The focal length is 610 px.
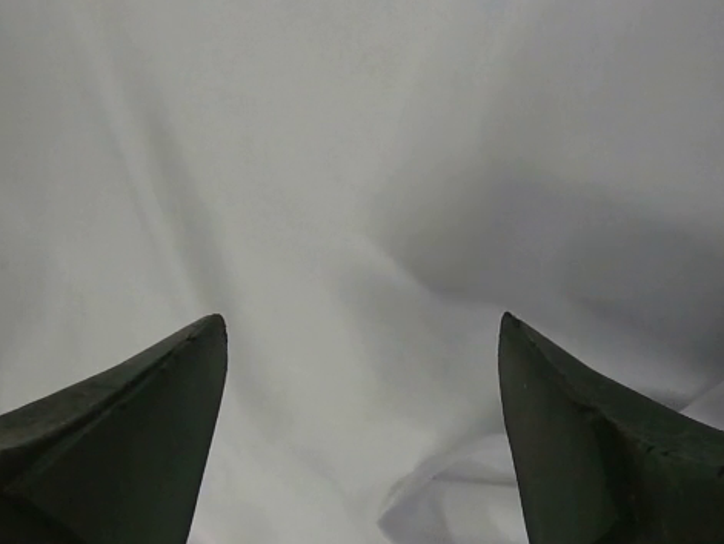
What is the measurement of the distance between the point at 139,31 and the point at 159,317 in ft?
0.358

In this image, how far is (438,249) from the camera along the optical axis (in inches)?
6.97

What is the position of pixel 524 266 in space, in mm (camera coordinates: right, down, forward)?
(46, -1, 167)

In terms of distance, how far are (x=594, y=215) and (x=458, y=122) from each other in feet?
0.140

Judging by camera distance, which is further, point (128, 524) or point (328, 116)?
point (328, 116)

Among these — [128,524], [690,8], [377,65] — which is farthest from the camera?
[377,65]

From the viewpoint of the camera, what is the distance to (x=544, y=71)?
0.473 feet

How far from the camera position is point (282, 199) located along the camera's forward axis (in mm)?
194

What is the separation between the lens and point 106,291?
0.828ft

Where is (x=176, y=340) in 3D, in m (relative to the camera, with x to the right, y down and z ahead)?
(-0.038, 0.014, 0.126)

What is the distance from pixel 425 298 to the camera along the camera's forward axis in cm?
18.6

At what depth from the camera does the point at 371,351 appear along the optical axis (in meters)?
0.204

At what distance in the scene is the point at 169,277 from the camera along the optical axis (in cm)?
23.3

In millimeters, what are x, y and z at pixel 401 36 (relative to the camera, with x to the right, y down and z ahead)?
(10, -62, 156)

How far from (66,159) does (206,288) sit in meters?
0.073

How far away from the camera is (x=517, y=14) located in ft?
0.464

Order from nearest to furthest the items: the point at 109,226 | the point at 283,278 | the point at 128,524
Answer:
the point at 128,524 → the point at 283,278 → the point at 109,226

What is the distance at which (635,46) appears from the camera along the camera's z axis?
0.133 metres

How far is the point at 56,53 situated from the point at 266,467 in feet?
0.582

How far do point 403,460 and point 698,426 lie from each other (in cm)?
14.8

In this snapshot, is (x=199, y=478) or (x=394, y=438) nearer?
(x=199, y=478)

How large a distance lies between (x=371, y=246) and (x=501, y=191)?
4.5cm

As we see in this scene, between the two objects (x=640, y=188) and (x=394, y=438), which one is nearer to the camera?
(x=640, y=188)
